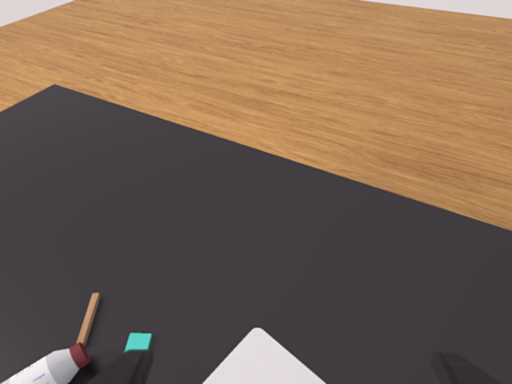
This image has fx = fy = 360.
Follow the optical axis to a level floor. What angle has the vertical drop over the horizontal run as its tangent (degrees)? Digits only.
44
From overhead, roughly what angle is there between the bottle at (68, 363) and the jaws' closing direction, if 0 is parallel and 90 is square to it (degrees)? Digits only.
38
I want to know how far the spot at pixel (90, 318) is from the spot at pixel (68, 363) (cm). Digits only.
7.8
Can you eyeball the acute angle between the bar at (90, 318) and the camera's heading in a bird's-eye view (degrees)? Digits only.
0
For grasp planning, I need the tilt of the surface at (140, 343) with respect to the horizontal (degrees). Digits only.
0
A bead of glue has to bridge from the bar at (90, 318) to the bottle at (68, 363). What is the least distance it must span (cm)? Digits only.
1.0
